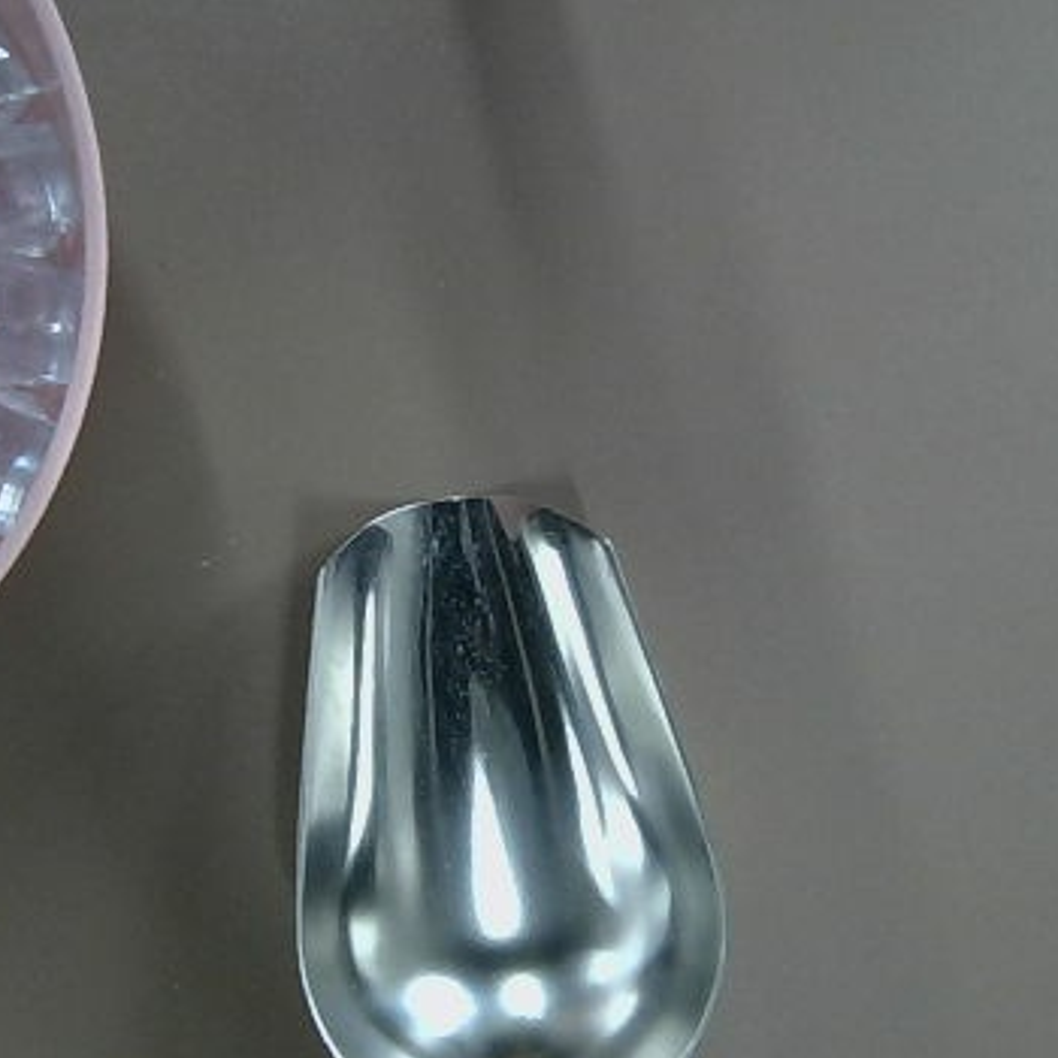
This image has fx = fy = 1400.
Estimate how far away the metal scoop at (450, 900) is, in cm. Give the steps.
True size ≈ 9.6 cm
Opposite edges: (300, 900), (720, 900)
Size in the image = 720 - 300 = 420 px
Distance from the camera = focal length · true size / size in the image = 1400 · 9.6 / 420 = 32.0 cm
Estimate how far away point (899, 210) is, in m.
0.35
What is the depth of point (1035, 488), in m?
0.35
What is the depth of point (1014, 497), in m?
0.35
